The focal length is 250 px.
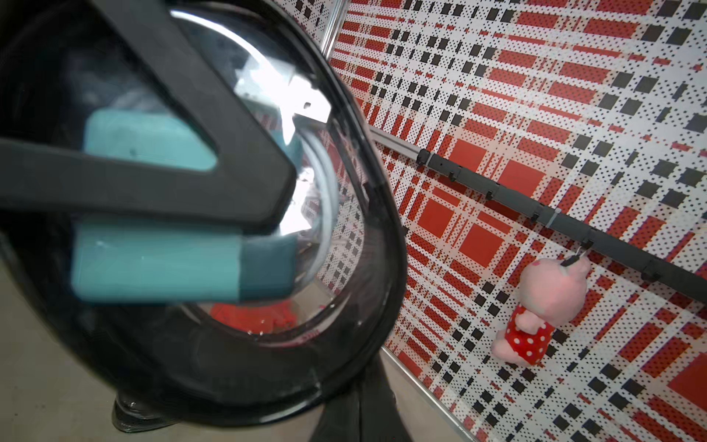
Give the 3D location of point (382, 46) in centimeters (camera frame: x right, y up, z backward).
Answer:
(7.1, 43.2, -67.1)

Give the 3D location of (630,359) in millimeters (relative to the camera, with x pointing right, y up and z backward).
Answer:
(464, -225, -417)

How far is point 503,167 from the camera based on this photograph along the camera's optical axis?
513mm

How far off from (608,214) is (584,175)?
0.239 feet

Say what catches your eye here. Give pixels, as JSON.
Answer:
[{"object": "white cable", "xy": [327, 191]}, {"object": "teal plug adapter", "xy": [160, 260]}]

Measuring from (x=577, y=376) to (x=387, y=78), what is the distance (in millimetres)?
733

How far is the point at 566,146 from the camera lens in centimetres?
45.3

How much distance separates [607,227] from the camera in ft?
1.394

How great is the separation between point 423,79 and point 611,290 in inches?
21.46

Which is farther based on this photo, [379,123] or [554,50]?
[379,123]

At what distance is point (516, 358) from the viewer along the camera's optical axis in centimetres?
41.8

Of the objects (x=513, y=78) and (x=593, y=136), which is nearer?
(x=593, y=136)

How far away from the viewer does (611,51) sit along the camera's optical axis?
16.45 inches

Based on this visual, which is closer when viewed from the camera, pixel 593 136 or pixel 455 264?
pixel 593 136

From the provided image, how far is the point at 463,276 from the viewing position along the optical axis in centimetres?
57.3

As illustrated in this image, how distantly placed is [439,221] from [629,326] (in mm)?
356

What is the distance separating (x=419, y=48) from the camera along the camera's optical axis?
0.611m

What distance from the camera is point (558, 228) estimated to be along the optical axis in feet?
1.424
